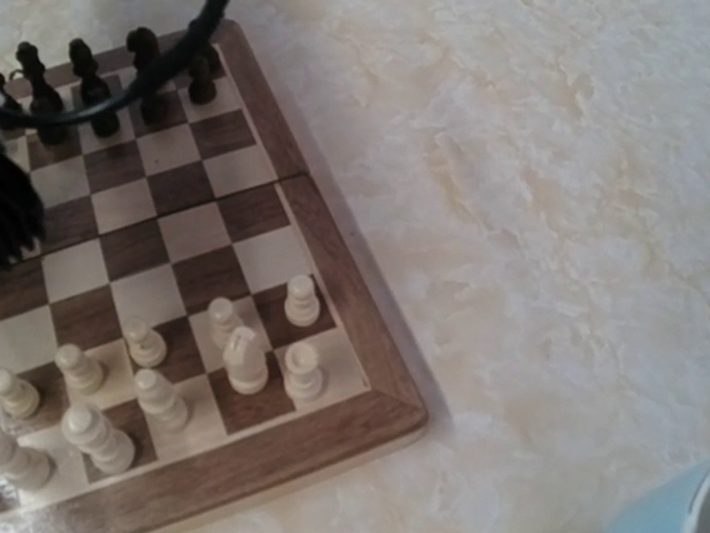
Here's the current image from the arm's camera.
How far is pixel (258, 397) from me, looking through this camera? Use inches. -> 10.5 inches
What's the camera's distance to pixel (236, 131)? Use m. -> 0.344 meters
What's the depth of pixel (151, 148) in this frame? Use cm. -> 33.6 centimeters
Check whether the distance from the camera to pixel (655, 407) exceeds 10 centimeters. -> yes
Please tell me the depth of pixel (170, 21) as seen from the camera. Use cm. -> 43.2 centimeters
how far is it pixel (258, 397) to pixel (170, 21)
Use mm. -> 299 millimeters
